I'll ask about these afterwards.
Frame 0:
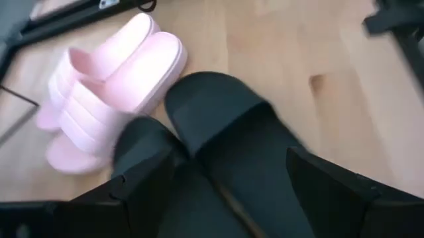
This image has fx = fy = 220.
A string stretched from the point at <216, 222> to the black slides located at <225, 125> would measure 94 mm.
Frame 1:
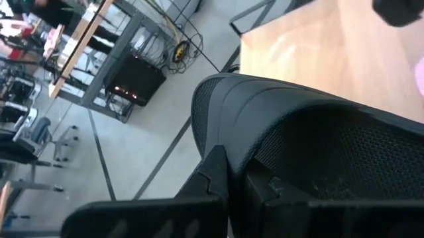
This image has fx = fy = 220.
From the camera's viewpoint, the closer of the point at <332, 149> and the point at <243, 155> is the point at <243, 155>.
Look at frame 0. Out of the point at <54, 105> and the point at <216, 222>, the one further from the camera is the point at <54, 105>.
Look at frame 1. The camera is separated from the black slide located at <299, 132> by 130 mm.
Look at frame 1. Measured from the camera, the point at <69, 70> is 2131 mm away.
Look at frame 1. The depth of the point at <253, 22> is 1893 mm.
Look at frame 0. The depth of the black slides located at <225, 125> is 192 mm.
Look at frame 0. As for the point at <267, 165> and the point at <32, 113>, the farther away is the point at <32, 113>.
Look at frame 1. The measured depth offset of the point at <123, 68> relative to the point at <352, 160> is 2104 mm.
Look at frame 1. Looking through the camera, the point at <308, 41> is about 286 mm away.
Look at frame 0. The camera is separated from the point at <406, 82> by 211 mm.
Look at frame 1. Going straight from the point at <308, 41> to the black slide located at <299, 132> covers 207 mm.
